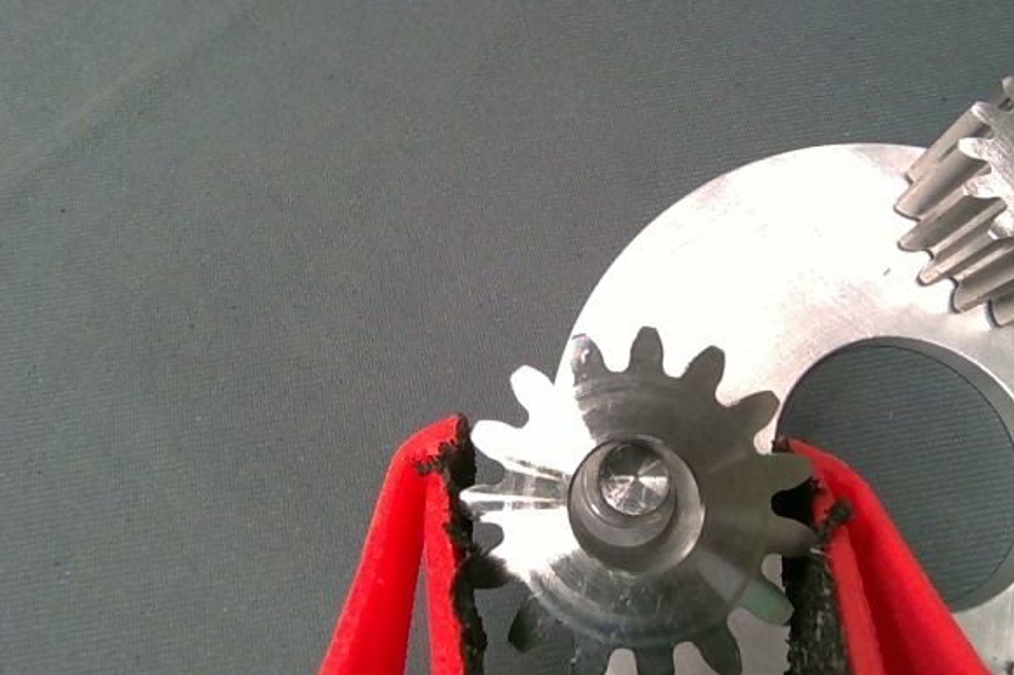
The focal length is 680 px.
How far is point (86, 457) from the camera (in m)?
0.14
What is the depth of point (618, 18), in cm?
16.1
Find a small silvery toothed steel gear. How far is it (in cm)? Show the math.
Location: (632, 504)
Opposite edges: (494, 562), (801, 457)
Size in the image = √((801 - 494)² + (562 - 457)²) = 324 px
Real size ≈ 3.8 cm
Distance = focal length × real size / size in the image = 680 × 3.8 / 324 = 8.0 cm
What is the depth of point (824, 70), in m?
0.15
